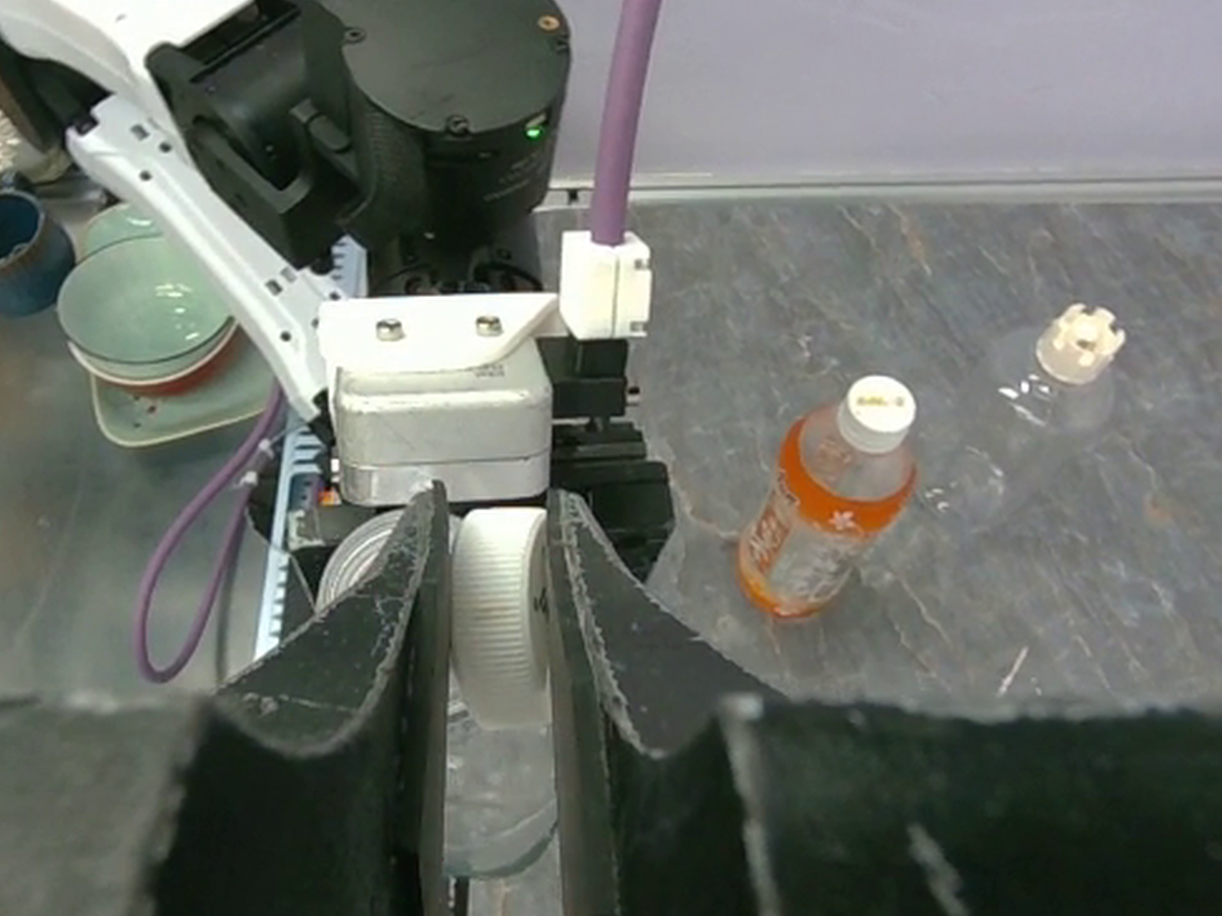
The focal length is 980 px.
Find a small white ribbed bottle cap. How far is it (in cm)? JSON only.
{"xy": [879, 407], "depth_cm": 42.6}
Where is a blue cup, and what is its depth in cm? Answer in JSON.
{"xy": [3, 249], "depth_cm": 73.8}
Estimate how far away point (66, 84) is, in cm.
47.6
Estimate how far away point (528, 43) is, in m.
0.241
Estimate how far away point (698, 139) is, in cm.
81.3
